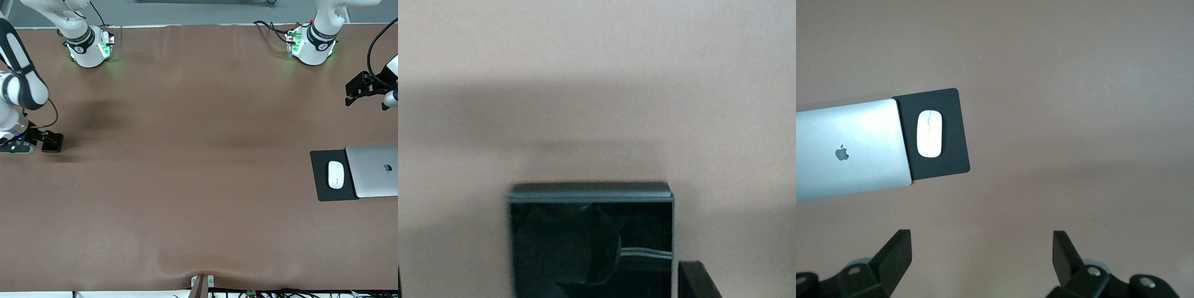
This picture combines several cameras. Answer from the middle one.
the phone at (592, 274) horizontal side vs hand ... right
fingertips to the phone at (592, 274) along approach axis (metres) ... 0.03
